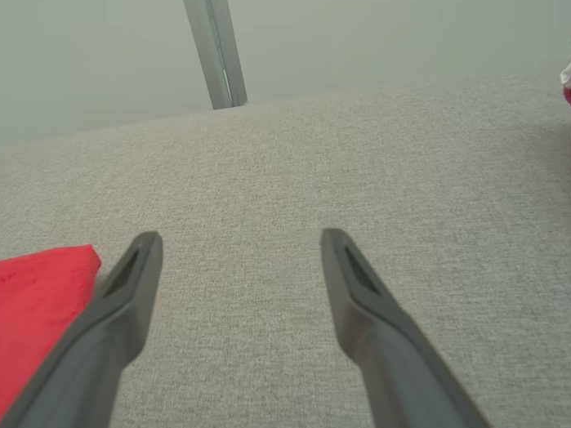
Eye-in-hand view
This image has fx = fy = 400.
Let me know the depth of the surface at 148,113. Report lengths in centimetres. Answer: 79.7 centimetres, roughly.
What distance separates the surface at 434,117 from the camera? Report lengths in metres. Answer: Close to 0.353 metres.
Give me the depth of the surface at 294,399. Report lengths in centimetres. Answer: It's about 18.0 centimetres away.
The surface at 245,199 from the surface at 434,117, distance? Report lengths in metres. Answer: That's roughly 0.178 metres.
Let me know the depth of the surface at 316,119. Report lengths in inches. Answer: 15.1 inches.
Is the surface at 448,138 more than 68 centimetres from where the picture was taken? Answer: no
